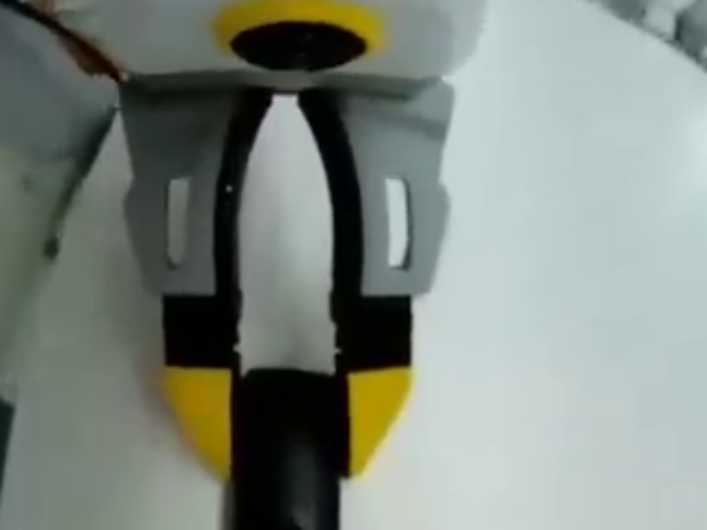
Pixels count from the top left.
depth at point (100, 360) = 167 millimetres
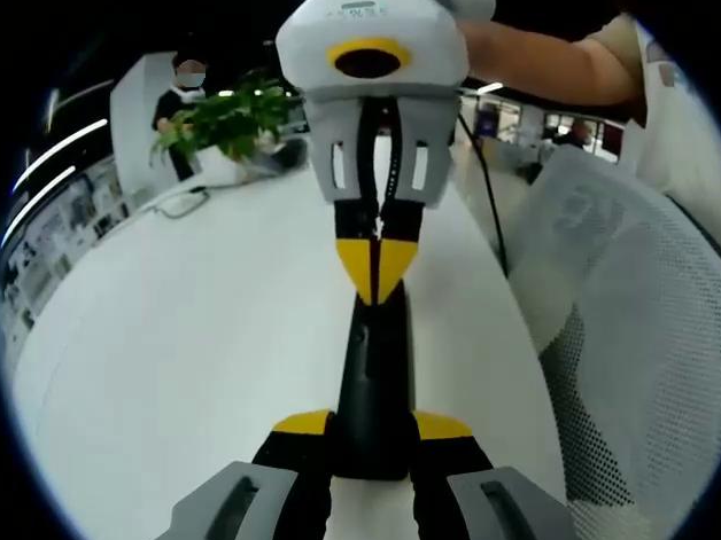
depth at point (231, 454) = 95 millimetres
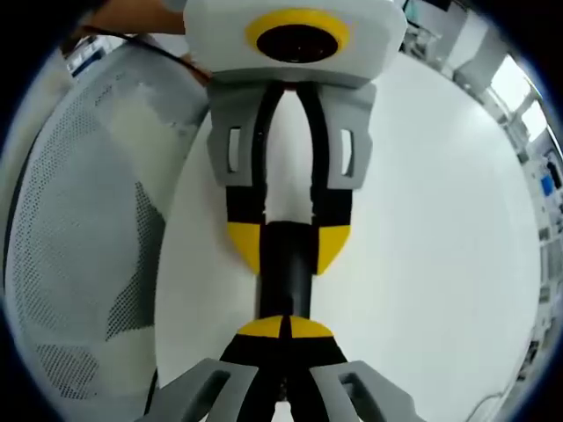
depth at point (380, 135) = 194 millimetres
